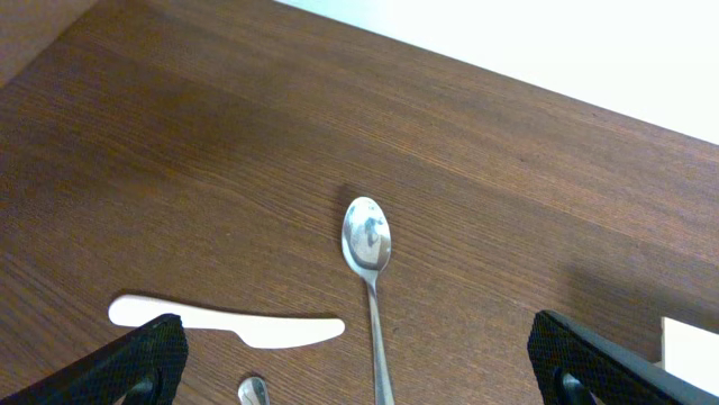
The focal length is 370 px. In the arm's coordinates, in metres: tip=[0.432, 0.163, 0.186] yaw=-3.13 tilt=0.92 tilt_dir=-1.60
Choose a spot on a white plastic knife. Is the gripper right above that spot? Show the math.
White plastic knife: at (267, 332)
Spot straight below the gripper: (344, 367)
Offset right in the image ~ -0.059 m
Offset up in the image ~ 0.025 m
Image right, in the arm's axes = (cos(yaw), sin(yaw)) = (cos(-3.13), sin(-3.13)) = (-1.000, -0.012)
Image up, in the arm's axes = (-sin(yaw), cos(yaw)) = (0.012, -1.000)
Move = offset right * image right + offset up * image up = -0.059 * (-1.000, -0.012) + 0.025 * (0.012, -1.000) = (0.059, -0.024) m
New position = tip + move = (0.432, 0.163) + (0.059, -0.024) = (0.491, 0.139) m
Length of the move = sqrt(0.059**2 + (-0.024)**2) = 0.064 m
Lined up (within 0.02 m)? 0.064 >= 0.02, so no
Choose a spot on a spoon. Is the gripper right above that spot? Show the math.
Spoon: at (365, 226)
Spot straight below the gripper: (344, 367)
Offset right in the image ~ 0.014 m
Offset up in the image ~ 0.105 m
Image right, in the arm's axes = (cos(yaw), sin(yaw)) = (cos(-3.13), sin(-3.13)) = (-1.000, -0.012)
Image up, in the arm's axes = (-sin(yaw), cos(yaw)) = (0.012, -1.000)
Move = offset right * image right + offset up * image up = 0.014 * (-1.000, -0.012) + 0.105 * (0.012, -1.000) = (-0.013, -0.105) m
New position = tip + move = (0.432, 0.163) + (-0.013, -0.105) = (0.419, 0.058) m
Length of the move = sqrt((-0.013)**2 + (-0.105)**2) = 0.106 m
Lined up (within 0.02 m)? 0.106 >= 0.02, so no
